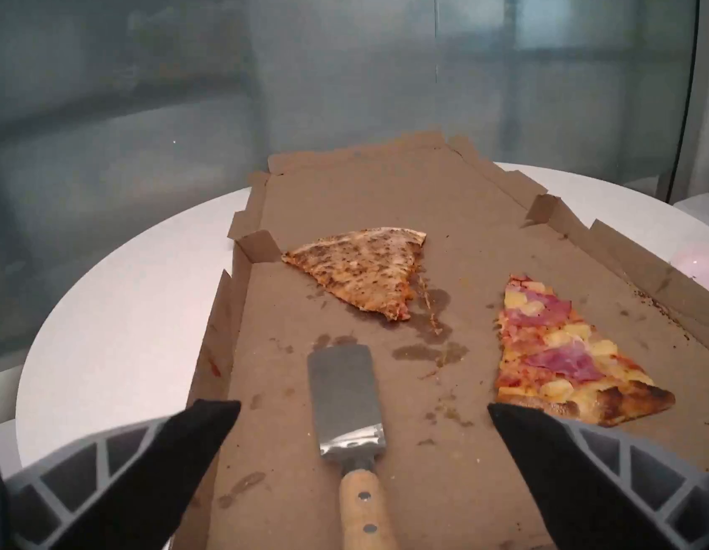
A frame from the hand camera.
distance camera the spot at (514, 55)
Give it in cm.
108.5 centimeters.

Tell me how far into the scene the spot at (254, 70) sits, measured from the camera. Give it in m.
0.858 meters.

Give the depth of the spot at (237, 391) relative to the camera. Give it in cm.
32.2 centimeters.

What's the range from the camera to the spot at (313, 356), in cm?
32.7 centimeters.

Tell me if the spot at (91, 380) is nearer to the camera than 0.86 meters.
Yes.

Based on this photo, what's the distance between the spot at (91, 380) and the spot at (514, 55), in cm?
122.6 centimeters.

